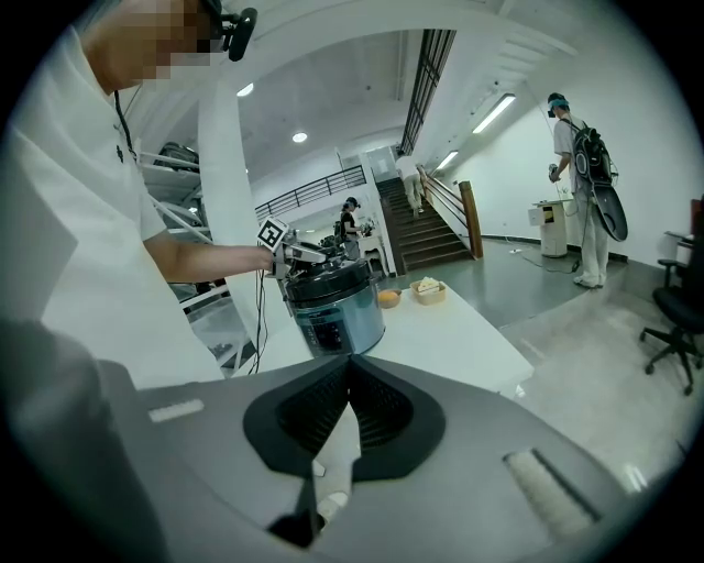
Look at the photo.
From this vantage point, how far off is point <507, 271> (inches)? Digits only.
64.1
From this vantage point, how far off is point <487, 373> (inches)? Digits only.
9.7
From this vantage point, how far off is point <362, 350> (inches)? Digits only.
15.4
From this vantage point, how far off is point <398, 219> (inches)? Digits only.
159.0
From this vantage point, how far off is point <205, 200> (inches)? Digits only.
31.9
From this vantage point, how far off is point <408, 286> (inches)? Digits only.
86.2
